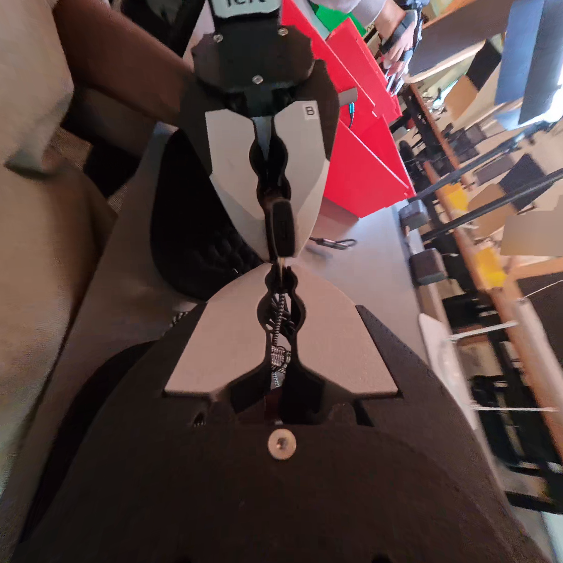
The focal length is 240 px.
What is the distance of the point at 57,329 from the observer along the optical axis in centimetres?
12.7

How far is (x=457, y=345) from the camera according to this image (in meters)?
2.360

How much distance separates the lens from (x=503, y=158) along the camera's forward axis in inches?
94.44

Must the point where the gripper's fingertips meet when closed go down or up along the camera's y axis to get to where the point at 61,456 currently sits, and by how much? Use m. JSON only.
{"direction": "down", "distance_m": 0.088}

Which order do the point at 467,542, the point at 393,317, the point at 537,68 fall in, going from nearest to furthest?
the point at 467,542 < the point at 393,317 < the point at 537,68

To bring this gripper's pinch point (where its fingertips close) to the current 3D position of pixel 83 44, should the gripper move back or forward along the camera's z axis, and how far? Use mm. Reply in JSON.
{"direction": "forward", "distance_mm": 31}

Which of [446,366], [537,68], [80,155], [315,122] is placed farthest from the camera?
[537,68]

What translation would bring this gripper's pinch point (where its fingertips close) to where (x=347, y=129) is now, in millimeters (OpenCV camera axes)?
(78, -170, 132)

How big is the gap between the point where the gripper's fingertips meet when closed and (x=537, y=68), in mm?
838

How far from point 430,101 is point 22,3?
11.682 ft

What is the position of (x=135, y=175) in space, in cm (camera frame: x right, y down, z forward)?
(-12.0, -8.7, 19.3)

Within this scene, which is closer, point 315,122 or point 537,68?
point 315,122

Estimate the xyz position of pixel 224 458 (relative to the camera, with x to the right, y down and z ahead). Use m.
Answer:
(-0.012, 0.036, 0.048)

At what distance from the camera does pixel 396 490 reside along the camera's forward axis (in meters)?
0.044

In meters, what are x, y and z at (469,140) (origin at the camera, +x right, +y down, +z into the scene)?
(2.307, -1.730, 2.901)

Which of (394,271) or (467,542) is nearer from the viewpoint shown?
(467,542)

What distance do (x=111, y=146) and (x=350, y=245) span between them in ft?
1.141

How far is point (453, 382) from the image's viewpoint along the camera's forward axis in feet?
1.604

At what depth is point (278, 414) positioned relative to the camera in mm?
192

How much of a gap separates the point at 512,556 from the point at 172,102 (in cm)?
29.1

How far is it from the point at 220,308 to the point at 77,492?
0.058 metres

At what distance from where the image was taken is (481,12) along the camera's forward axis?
2.662 feet

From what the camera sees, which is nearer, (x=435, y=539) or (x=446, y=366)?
(x=435, y=539)

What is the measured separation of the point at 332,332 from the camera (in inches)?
3.27

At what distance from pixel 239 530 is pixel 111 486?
0.025 m

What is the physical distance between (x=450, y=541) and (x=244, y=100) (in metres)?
0.191

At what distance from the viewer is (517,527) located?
0.043 meters
